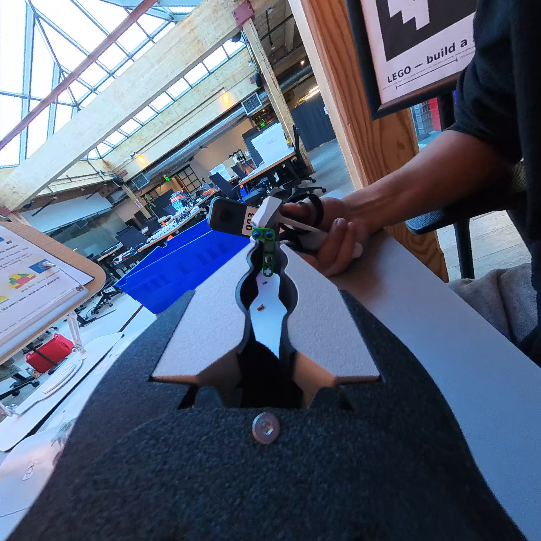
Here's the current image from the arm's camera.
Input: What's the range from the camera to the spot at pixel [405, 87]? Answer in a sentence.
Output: Its depth is about 44.9 cm.
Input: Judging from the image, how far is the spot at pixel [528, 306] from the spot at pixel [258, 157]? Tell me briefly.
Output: About 485.7 cm.
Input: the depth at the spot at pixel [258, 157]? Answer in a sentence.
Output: It's roughly 452.1 cm from the lens.
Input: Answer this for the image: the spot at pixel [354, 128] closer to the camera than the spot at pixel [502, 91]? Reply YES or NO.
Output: NO
